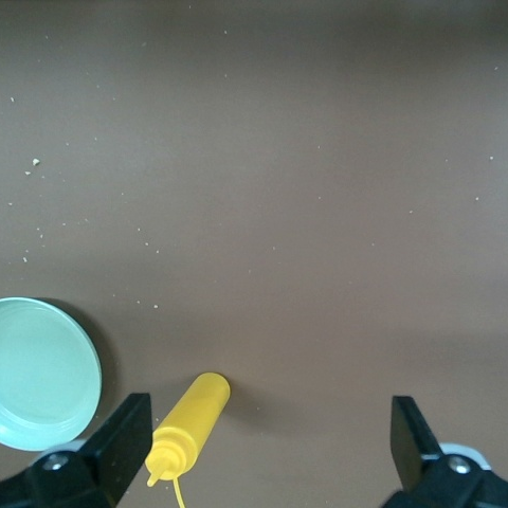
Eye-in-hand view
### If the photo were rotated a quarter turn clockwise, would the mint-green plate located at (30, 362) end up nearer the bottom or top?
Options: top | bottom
top

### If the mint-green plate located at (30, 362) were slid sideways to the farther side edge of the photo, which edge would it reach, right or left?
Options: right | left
right

